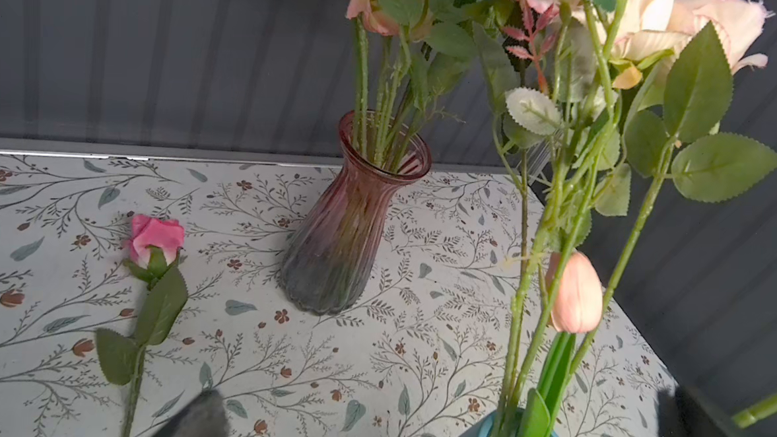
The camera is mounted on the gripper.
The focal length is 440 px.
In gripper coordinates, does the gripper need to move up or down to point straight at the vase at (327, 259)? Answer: down
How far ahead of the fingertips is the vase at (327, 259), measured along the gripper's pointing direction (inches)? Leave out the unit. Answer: 12.2
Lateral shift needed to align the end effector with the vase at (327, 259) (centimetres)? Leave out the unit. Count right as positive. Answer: -12.2
